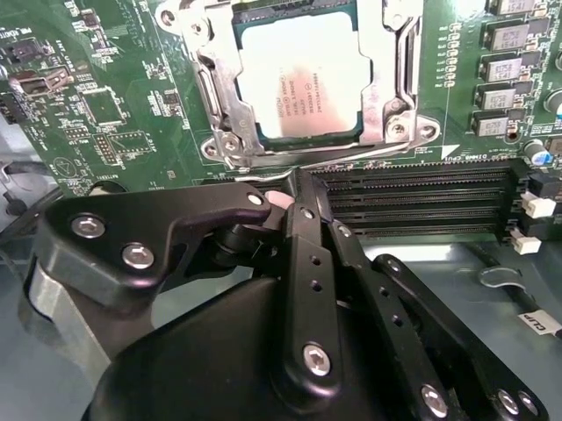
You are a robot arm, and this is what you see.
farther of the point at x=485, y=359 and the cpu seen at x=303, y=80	The cpu seen at x=303, y=80.
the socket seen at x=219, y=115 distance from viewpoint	146 mm.
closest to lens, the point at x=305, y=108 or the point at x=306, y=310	The point at x=306, y=310.
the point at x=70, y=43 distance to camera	143 mm.
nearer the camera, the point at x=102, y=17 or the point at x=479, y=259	The point at x=102, y=17.
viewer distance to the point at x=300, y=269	86 mm.
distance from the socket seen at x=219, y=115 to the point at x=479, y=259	141 mm.
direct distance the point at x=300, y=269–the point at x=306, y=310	15 mm.
